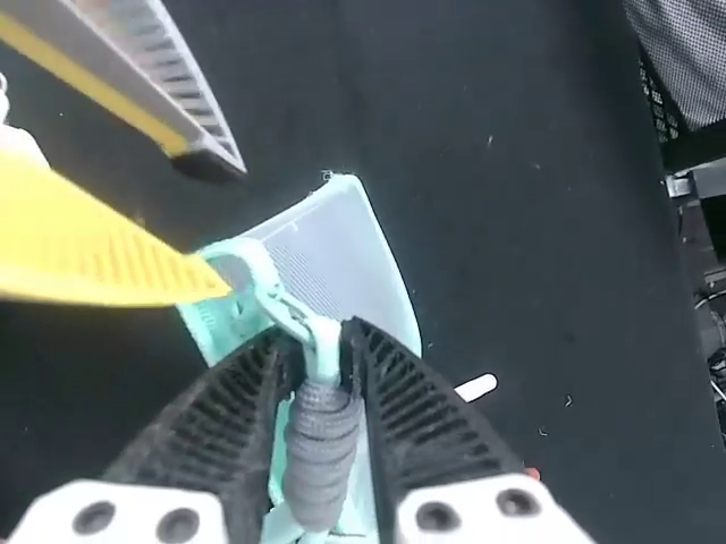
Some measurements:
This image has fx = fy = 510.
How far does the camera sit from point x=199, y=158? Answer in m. 0.137
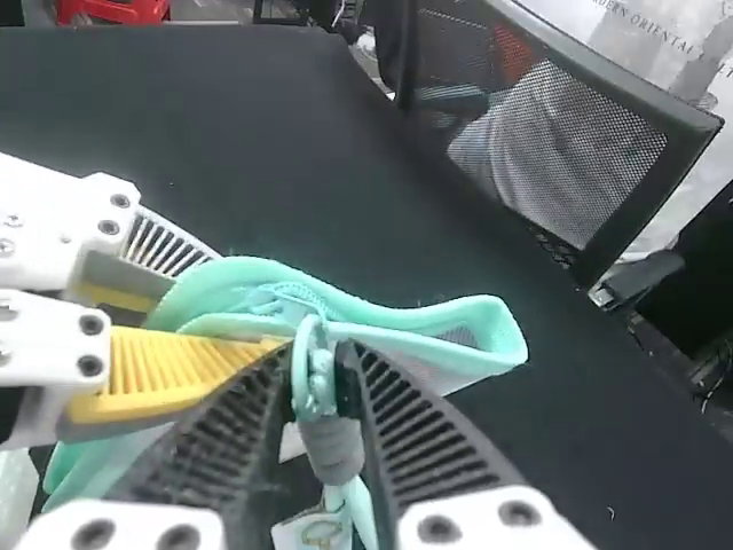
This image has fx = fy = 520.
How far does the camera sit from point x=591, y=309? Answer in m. 0.504
